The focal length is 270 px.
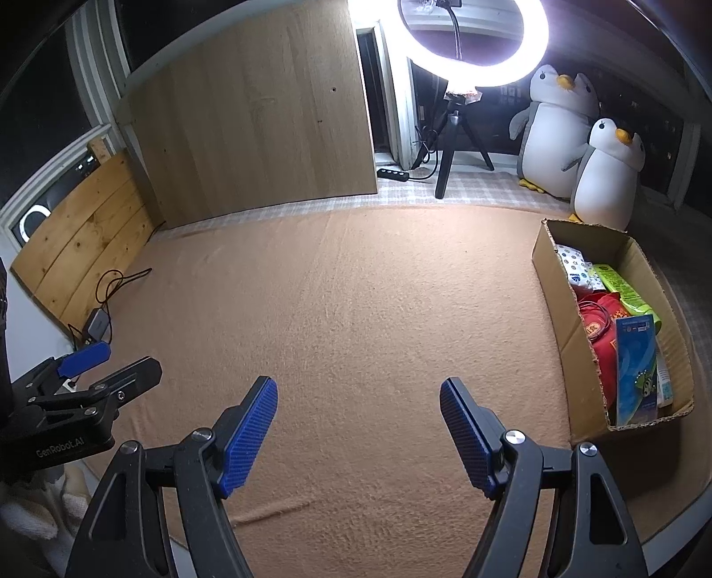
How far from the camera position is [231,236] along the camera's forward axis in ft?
1.567

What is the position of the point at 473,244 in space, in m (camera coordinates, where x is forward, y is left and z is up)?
(0.353, -0.161, 0.090)

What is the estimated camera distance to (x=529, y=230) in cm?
35.5

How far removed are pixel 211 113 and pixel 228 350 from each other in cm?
46.4

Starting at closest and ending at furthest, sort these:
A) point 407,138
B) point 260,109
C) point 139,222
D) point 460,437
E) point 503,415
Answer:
point 460,437, point 503,415, point 260,109, point 407,138, point 139,222

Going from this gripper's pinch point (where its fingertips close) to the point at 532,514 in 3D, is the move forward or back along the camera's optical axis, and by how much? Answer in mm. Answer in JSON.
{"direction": "back", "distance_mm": 89}

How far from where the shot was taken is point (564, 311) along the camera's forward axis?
22.4 centimetres

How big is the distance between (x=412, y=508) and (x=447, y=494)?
0.031 m

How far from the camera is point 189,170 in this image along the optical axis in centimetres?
47.4

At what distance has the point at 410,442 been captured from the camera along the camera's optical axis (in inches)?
8.57

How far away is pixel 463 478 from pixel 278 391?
19.8 cm

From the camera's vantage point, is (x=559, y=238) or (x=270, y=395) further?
(x=559, y=238)

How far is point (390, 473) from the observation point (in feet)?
0.667

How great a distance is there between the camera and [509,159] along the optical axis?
48.6 cm

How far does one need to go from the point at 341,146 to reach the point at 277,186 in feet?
0.495

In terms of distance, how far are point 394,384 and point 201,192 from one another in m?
0.575

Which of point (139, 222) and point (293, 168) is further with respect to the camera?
point (139, 222)

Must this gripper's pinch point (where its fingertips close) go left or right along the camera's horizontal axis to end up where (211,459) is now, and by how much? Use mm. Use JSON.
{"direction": "left", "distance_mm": 43}

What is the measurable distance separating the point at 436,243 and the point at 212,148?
0.482 metres

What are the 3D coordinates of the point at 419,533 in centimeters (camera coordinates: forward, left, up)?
(16.4, -5.1, -18.4)

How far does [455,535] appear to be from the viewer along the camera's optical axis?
0.156 m

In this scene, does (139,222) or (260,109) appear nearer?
(260,109)

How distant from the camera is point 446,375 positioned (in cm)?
25.0

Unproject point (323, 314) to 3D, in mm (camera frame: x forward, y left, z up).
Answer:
(321, 40, -7)

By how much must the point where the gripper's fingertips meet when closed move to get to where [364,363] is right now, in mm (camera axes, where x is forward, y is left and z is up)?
(145, -6, -19)

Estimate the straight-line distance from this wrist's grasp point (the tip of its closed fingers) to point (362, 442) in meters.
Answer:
0.127

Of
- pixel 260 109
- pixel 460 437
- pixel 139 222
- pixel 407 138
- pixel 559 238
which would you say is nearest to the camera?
pixel 460 437
